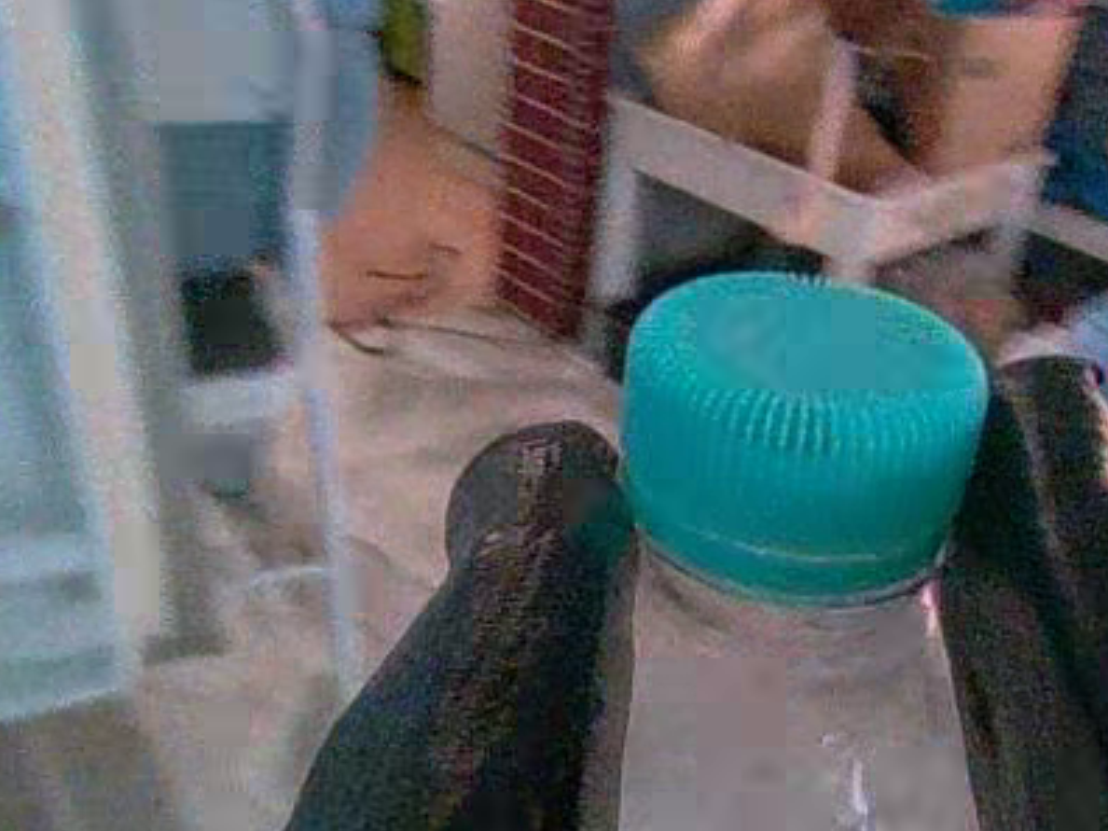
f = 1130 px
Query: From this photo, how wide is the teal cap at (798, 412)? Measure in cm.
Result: The teal cap at (798, 412): about 2.7 cm.
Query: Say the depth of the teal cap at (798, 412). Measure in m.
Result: It's roughly 0.081 m from the lens.
